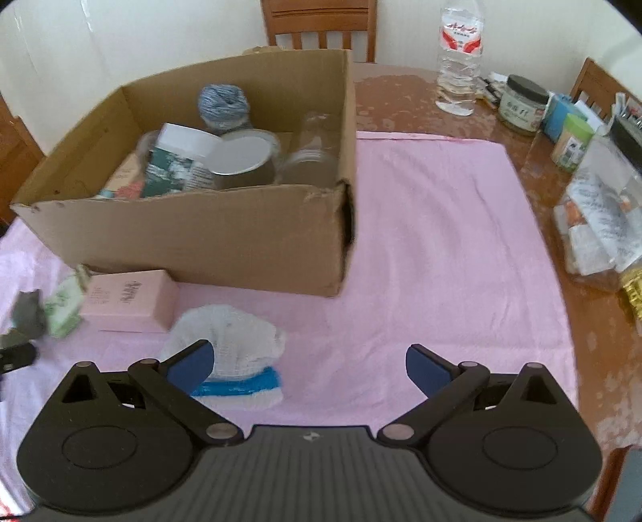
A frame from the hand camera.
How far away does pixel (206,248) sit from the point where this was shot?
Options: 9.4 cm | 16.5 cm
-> 16.5 cm
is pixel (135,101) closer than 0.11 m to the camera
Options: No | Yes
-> No
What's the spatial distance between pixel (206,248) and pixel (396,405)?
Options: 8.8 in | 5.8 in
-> 5.8 in
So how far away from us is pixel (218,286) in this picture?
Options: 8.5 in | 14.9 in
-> 8.5 in
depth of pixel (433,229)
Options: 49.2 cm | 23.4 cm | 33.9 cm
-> 23.4 cm
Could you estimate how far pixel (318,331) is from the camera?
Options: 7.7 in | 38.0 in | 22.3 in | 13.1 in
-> 7.7 in
